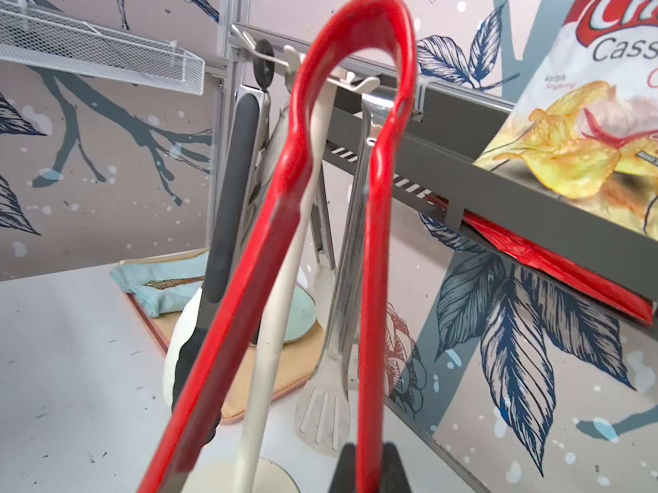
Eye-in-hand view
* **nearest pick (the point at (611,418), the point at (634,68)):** The point at (634,68)
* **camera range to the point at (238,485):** 32 centimeters
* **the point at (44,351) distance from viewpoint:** 50 centimeters
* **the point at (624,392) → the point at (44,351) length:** 73 centimeters
